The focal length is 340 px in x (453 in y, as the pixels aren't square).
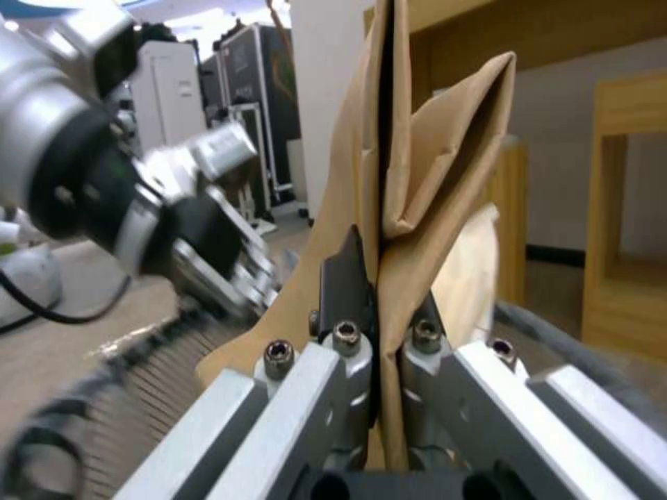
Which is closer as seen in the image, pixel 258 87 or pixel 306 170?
pixel 306 170

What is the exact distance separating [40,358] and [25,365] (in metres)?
0.04

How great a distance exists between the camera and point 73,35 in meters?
0.24

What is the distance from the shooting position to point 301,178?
2.86 meters

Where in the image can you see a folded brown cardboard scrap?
(416, 173)

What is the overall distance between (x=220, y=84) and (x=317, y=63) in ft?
6.79

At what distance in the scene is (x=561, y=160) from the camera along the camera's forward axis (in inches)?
50.37

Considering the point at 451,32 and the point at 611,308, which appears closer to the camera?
the point at 611,308

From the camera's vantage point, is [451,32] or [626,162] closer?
[626,162]

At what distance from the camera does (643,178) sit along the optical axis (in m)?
1.11

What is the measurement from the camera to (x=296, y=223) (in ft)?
8.73

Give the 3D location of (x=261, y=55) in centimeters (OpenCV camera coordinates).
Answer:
(-66.8, -133.7, 309.1)

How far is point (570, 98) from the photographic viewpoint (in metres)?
1.22

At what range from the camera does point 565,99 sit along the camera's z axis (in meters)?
1.23

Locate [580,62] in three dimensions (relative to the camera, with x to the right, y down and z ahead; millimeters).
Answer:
(857, -493, 1174)

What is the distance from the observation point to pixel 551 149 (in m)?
1.30

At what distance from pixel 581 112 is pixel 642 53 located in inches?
7.45

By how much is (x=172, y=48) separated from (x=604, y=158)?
93.19 inches
